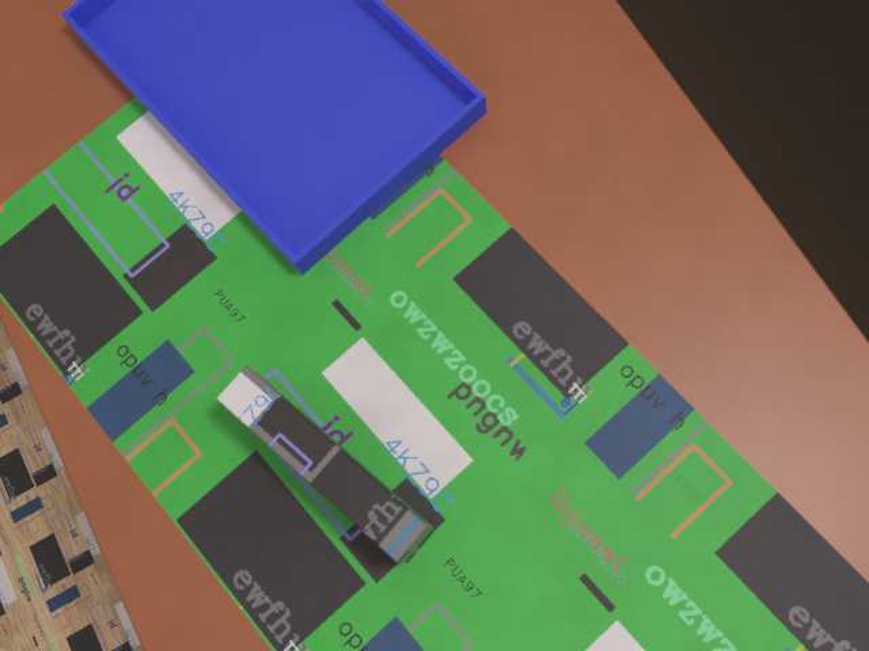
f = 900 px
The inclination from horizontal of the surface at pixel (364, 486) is 0 deg.
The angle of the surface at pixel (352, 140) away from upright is 90 deg.
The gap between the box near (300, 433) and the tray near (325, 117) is 3.2 inches.
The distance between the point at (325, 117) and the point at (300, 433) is 9.9 inches.
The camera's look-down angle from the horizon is 74 deg.
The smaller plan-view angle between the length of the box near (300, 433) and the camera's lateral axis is 41 deg.
